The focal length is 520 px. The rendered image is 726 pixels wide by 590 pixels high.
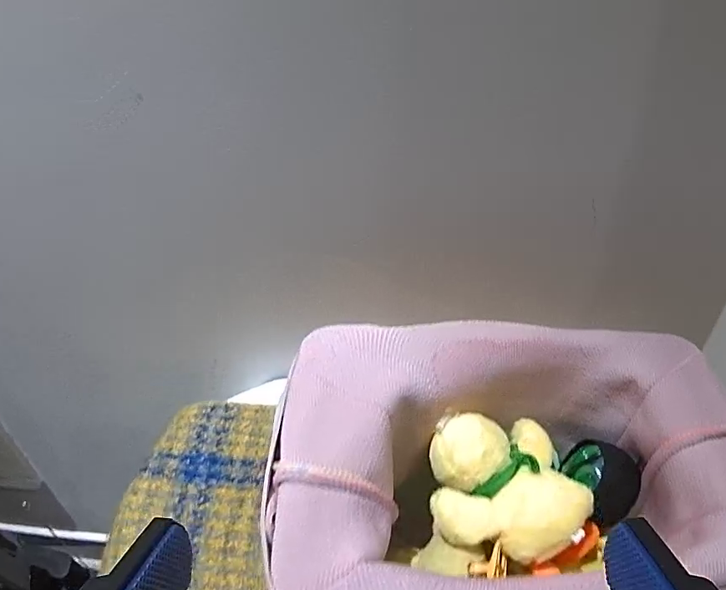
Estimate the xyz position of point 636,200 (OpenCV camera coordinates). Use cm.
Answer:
(22.9, -8.8, 39.0)

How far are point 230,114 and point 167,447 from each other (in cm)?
29.2

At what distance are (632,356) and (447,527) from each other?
0.564ft

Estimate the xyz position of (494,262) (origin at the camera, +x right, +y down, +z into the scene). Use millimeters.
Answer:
(113, -30, 439)

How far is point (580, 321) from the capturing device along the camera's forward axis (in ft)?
1.549

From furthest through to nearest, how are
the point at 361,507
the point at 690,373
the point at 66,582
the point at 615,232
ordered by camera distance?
the point at 66,582 → the point at 615,232 → the point at 690,373 → the point at 361,507

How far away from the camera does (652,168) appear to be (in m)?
0.369

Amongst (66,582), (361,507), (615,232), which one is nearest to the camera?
(361,507)

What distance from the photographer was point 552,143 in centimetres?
37.3

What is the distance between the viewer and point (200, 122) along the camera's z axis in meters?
0.364

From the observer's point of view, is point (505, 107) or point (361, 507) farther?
point (505, 107)

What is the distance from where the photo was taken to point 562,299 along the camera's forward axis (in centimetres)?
45.8

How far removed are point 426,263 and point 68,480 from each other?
0.620 metres

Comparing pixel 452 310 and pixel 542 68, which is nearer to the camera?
pixel 542 68

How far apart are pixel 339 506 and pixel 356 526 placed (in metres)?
0.014

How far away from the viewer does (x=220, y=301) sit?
46.1cm

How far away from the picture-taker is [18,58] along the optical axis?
314 millimetres

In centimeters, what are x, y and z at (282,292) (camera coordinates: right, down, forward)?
(-7.1, -0.3, 45.7)

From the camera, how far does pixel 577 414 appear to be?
0.341 m

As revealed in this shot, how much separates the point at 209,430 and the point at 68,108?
312 mm

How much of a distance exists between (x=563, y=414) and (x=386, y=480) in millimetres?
158

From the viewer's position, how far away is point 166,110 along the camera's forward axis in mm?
357

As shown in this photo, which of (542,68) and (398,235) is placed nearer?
(542,68)
